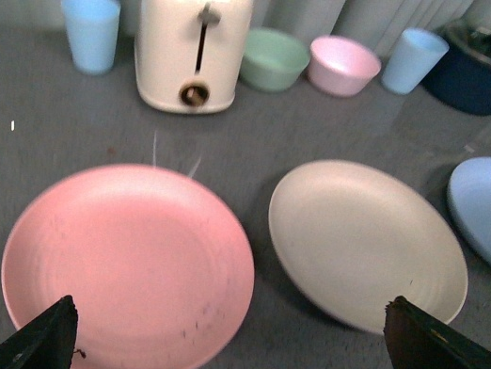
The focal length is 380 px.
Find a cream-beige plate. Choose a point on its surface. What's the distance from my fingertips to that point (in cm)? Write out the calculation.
Where the fingertips would meet: at (229, 310), depth ≈ 10.2 cm
Cream-beige plate: at (358, 240), depth ≈ 42.0 cm
Forward = object depth - fingertip depth = 42.0 - 10.2 = 31.8 cm
Right of the fingertips ≈ 17.3 cm
Down from the fingertips ≈ -1.1 cm
Total distance = √(forward² + right² + down²) = √(31.8² + 17.3² + (-1.1)²) = 36.2 cm
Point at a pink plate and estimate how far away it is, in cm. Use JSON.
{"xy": [150, 253], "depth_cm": 37.3}
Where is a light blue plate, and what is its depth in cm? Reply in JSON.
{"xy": [473, 181], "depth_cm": 50.8}
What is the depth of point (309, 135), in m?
0.53
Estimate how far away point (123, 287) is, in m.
0.35
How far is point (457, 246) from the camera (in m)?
0.40
